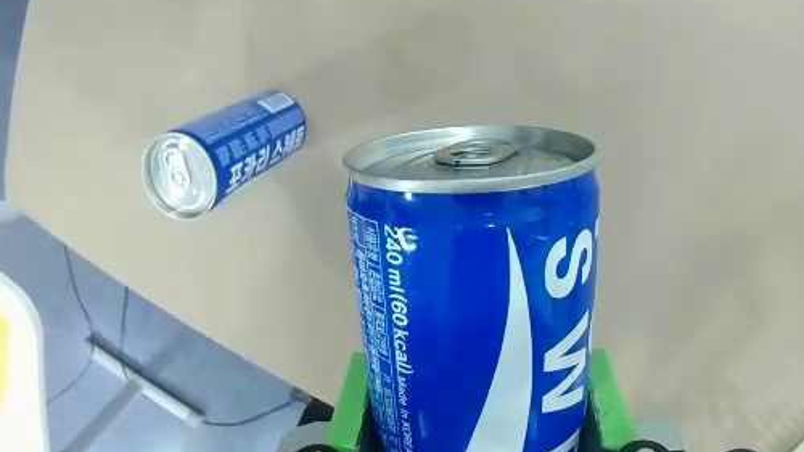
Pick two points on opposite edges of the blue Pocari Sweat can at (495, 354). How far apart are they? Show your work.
Physical size ≈ 4.3 cm
Edges: (366, 363), (589, 349)
Apparent size = √((589 - 366)² + (363 - 349)²) = 223 px
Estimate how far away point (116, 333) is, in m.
1.718
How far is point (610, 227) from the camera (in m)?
0.400
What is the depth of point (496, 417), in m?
0.104
